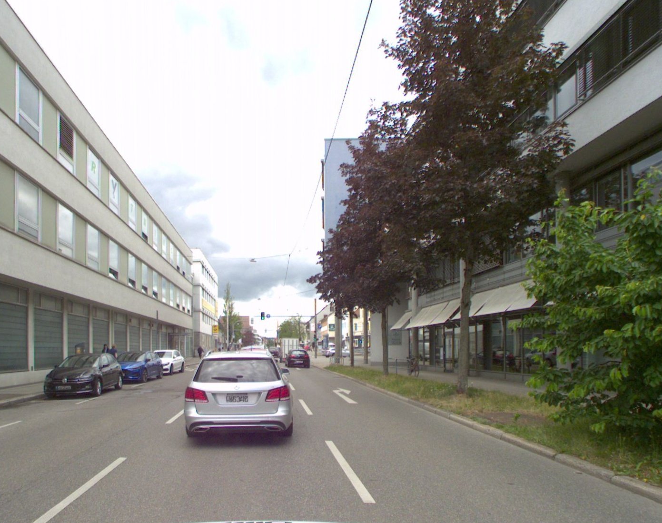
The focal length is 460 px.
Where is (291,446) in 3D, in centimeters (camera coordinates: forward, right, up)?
(671, -61, -278)

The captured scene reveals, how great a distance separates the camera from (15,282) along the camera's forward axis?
51.8ft

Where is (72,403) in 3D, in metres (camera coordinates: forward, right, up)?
(11.88, -7.54, -3.97)

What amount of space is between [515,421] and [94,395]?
12058 millimetres

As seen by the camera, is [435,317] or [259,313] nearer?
[435,317]

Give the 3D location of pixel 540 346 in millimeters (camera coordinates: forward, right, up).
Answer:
(7250, 2947, -1274)

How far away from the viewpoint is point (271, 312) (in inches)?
2360

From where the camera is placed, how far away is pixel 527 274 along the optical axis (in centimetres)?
787

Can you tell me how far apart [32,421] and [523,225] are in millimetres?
12689

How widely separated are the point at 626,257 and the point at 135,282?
98.5 feet

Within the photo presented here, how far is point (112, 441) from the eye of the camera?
21.9 ft

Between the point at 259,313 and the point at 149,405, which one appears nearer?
the point at 149,405

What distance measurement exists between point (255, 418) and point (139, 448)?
1.85 m

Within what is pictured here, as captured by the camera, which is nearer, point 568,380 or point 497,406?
point 568,380

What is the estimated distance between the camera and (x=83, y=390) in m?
13.1

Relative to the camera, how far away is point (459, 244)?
13543 mm

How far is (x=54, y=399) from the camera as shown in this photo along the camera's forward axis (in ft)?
41.9

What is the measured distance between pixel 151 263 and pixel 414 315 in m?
20.1

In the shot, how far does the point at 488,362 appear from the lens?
23606 mm

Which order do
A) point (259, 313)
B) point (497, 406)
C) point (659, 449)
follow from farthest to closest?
point (259, 313) → point (497, 406) → point (659, 449)

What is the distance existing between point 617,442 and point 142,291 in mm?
31280

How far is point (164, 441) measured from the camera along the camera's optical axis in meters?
6.81

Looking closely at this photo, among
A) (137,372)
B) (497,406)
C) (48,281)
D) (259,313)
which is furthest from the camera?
(259,313)
